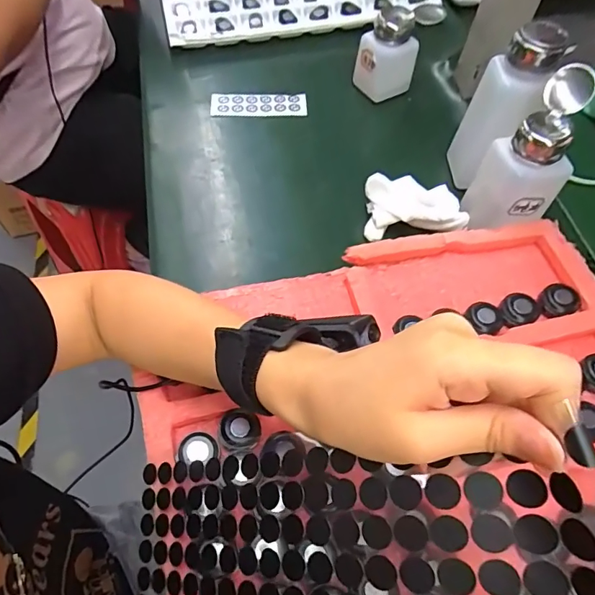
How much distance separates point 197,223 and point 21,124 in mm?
488

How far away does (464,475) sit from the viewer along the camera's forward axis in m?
0.17

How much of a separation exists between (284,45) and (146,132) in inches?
9.33

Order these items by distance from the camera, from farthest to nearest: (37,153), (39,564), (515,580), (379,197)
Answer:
(37,153) → (379,197) → (39,564) → (515,580)

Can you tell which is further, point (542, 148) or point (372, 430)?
point (542, 148)

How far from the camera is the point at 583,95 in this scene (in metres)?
0.38

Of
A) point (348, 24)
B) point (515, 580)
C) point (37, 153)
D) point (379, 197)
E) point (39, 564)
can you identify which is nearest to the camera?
point (515, 580)

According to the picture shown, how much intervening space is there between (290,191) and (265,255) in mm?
83

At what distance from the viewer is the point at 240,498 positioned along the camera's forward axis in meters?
0.23

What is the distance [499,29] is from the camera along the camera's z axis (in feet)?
1.67

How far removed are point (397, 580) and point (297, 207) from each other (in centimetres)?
35.1

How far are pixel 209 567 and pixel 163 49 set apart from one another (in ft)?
1.99

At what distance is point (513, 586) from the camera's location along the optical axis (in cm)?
15.6

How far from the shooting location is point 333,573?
0.19 metres

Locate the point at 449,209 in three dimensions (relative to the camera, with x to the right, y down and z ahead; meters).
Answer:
(0.138, -0.075, 0.444)

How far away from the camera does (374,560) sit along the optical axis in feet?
0.58

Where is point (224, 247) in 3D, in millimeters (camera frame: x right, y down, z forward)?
(-73, -43, 431)

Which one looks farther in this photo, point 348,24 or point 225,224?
point 348,24

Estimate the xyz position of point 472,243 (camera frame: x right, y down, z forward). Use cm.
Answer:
(14.8, -4.2, 41.2)

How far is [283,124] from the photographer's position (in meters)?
0.54

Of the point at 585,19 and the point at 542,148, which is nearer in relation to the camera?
the point at 542,148

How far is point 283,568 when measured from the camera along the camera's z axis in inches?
7.87

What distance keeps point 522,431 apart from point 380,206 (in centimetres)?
31.2
